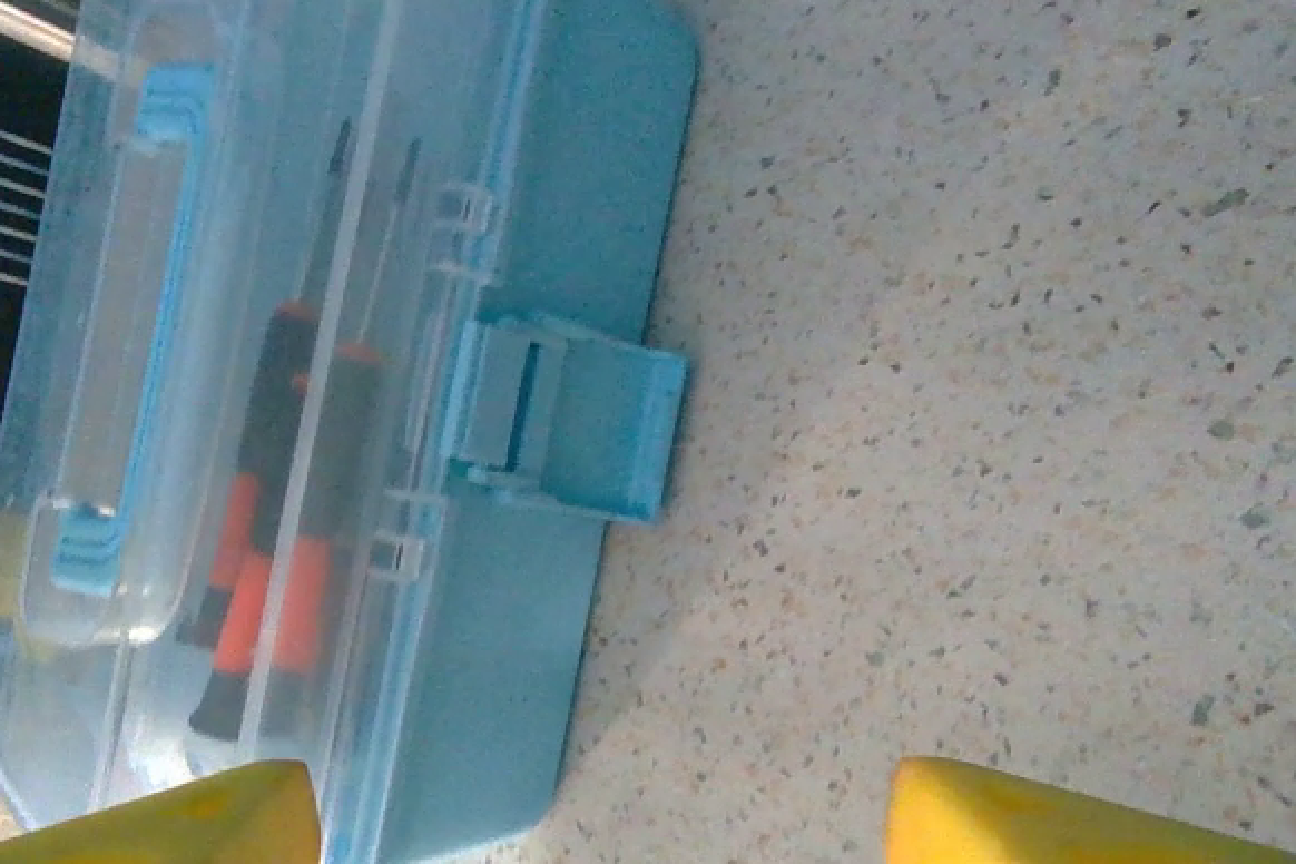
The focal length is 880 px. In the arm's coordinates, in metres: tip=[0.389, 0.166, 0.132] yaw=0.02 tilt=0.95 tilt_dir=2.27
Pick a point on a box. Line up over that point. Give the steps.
Box: at (339, 410)
Going straight down, the gripper lands at: (985, 741)
Offset right in the image: about -0.099 m
Offset up in the image: about 0.072 m
Image right, in the arm's axes = (cos(yaw), sin(yaw)) = (cos(0.02), sin(0.02)) = (1.000, 0.020)
Image up, in the arm's axes = (-sin(yaw), cos(yaw)) = (-0.020, 1.000)
Move = offset right * image right + offset up * image up = -0.099 * (1.000, 0.020) + 0.072 * (-0.020, 1.000) = (-0.100, 0.070) m
Goal = tip + move = (0.389, 0.166) + (-0.100, 0.070) = (0.289, 0.236) m
Distance to move = sqrt((-0.100)^2 + 0.070^2) = 0.122 m
Lined up before the move (within 0.02 m)? 0.122 >= 0.02, so no
